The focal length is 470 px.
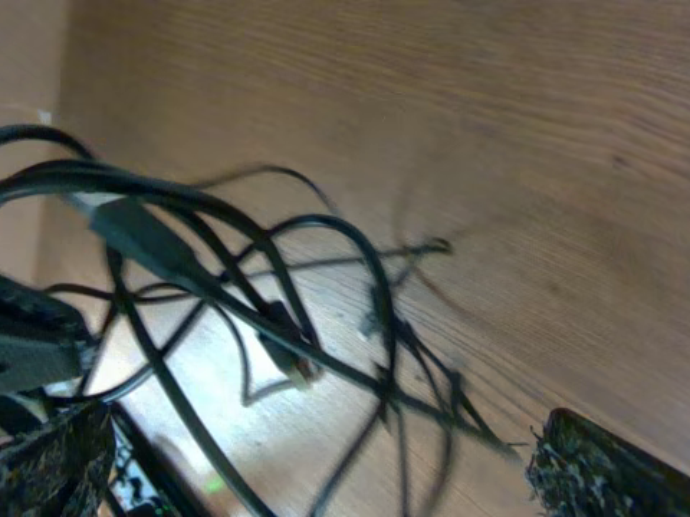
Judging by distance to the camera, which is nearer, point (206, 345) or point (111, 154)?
point (206, 345)

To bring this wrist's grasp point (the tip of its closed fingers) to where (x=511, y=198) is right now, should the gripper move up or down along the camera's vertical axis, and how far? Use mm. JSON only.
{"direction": "up", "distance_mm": 72}

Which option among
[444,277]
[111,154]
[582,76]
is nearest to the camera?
[582,76]

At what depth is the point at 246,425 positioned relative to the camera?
0.470 metres

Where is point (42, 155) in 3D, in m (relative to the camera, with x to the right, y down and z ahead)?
(-0.520, -0.177, 0.781)

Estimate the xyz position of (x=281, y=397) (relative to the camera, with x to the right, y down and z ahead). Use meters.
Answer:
(-0.060, 0.130, 0.436)

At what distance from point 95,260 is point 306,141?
0.449 m

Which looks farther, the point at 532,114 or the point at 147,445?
the point at 147,445

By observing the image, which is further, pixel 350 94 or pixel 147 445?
pixel 147 445

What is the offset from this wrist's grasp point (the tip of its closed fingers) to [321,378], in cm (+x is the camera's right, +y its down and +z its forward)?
(-1.8, 6.9, 30.9)

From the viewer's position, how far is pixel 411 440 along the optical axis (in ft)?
1.144

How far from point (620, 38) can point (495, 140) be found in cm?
8.4

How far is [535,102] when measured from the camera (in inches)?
11.28

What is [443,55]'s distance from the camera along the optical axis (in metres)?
0.324

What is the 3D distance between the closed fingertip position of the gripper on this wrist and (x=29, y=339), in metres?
0.072

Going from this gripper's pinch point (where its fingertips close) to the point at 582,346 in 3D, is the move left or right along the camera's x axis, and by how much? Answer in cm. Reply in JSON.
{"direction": "right", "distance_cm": 14.1}

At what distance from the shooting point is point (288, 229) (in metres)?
0.424

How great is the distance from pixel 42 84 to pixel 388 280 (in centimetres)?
71.8

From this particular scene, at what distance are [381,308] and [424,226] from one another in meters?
0.072

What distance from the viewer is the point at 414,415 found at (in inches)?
13.63

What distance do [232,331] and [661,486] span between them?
0.447 metres

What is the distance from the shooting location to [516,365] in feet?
0.979

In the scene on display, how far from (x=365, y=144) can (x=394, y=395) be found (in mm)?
195

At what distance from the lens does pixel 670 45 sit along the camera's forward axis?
0.800 ft

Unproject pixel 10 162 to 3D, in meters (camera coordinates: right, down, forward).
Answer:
(-0.555, -0.159, 0.752)

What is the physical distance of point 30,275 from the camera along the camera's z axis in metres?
0.848

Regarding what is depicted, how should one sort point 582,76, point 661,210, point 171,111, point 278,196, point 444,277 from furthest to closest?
1. point 171,111
2. point 278,196
3. point 444,277
4. point 582,76
5. point 661,210
